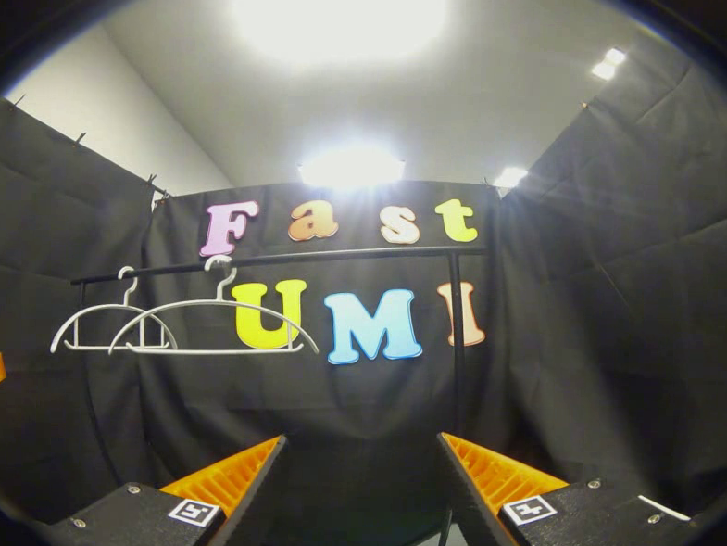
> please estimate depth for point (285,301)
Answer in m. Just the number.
1.112
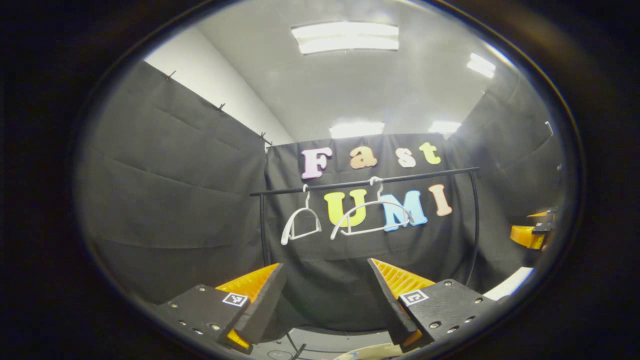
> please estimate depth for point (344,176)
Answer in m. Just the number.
1.345
